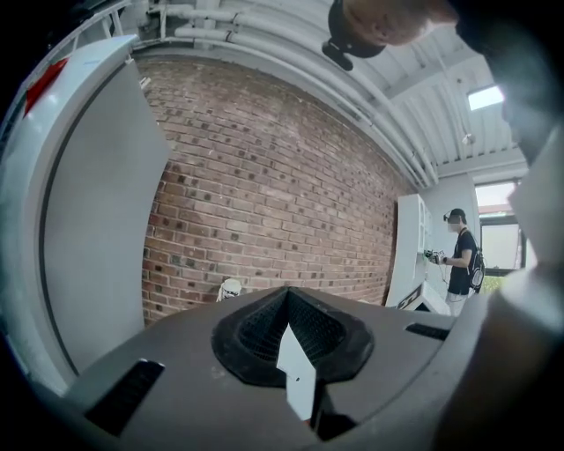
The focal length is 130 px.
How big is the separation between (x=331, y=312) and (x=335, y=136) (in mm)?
1323

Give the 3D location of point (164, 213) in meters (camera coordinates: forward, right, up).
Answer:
(0.529, -0.592, 0.052)

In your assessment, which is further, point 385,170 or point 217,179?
point 385,170

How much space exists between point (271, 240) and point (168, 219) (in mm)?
554

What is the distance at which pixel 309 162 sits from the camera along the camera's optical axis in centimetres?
87.2

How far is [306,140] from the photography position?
87.3cm

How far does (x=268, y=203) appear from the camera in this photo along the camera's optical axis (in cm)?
74.6

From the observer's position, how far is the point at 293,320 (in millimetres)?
95

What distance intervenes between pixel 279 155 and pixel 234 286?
0.783 meters

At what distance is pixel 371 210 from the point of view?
1.145 metres

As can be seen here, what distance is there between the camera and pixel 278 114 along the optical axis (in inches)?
31.15

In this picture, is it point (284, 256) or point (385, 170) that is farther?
point (385, 170)

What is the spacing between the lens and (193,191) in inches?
23.19

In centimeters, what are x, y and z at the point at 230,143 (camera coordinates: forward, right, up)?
(66.5, -30.5, 46.6)

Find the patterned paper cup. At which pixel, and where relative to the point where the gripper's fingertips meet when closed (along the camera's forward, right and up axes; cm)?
(230,288), offset (43.5, -24.9, -23.8)

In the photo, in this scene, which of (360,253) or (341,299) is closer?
(341,299)

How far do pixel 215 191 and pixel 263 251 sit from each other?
40.9cm

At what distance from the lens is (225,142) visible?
25.67 inches
